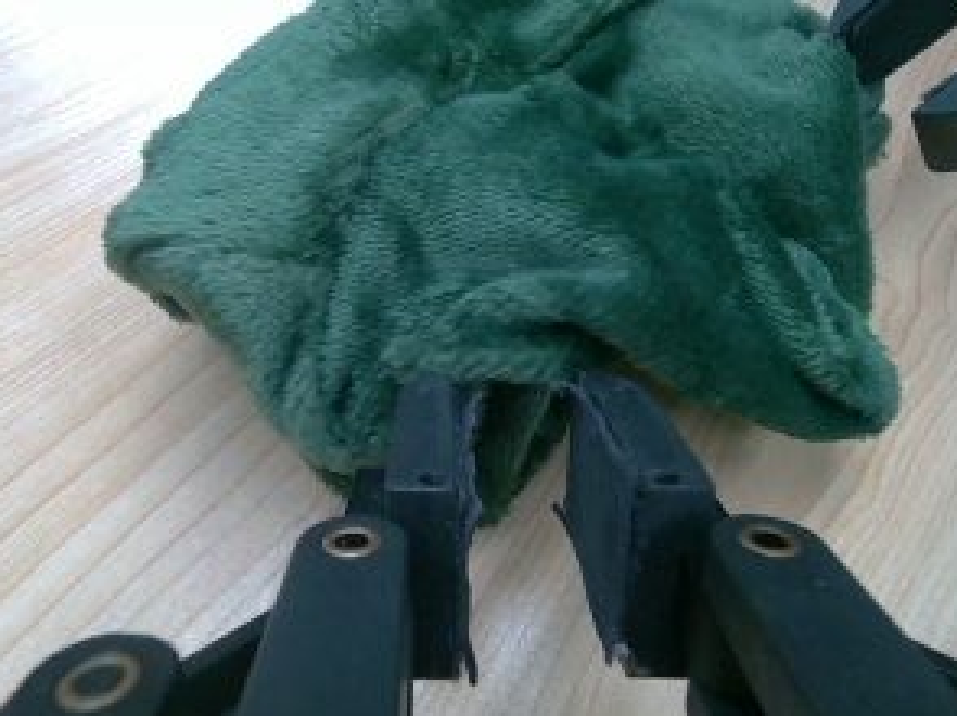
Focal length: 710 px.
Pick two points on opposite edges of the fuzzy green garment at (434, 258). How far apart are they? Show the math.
Real size ≈ 14.4 cm
Endpoints: (109, 258), (870, 258)
Apparent size = 870 - 109 = 761 px
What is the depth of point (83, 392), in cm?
16.6
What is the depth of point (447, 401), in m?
0.088
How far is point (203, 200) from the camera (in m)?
0.122
